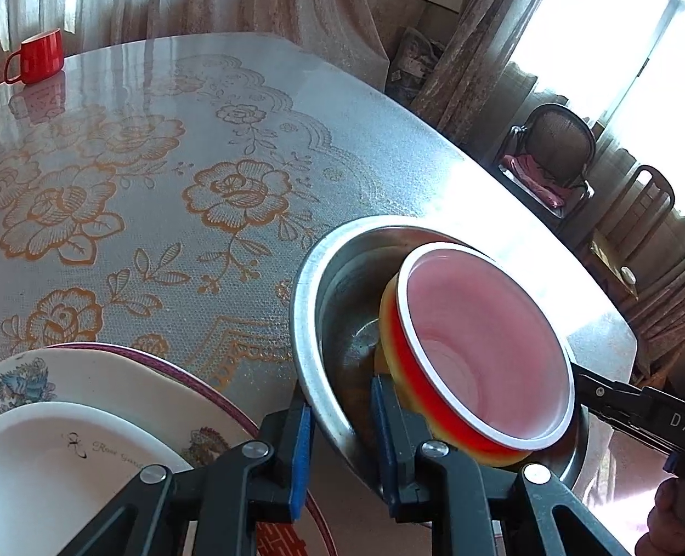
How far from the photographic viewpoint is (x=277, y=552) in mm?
88

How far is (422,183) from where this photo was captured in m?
0.34

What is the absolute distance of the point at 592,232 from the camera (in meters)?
1.55

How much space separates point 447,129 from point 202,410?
8.415 feet

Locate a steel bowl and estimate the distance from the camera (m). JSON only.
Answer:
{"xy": [334, 286], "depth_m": 0.152}

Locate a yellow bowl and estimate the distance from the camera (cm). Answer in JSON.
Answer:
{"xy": [389, 307], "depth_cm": 13.2}

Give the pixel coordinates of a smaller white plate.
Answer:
(44, 471)

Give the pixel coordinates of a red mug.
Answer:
[37, 56]

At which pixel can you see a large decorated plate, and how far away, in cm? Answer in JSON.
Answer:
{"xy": [126, 367], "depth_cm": 11.1}

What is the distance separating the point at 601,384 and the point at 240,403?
0.19 meters

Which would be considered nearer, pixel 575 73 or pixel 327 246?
pixel 327 246

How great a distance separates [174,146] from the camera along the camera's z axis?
0.896 feet

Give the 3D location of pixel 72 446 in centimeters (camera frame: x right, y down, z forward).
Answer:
(-10.9, 6.6, 9.0)

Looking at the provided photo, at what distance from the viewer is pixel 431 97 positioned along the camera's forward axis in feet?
6.77

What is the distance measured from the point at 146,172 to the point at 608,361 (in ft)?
1.59

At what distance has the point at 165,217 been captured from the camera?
0.715 feet

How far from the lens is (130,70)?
377mm

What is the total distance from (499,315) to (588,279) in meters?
0.28

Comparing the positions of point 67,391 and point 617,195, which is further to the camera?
point 617,195

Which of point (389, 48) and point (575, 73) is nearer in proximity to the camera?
point (575, 73)

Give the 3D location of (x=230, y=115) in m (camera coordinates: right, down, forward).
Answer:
(-0.125, -0.184, 0.333)

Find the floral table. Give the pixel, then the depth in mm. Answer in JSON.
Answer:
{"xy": [126, 175], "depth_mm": 234}

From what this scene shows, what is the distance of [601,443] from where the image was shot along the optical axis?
7.81 inches
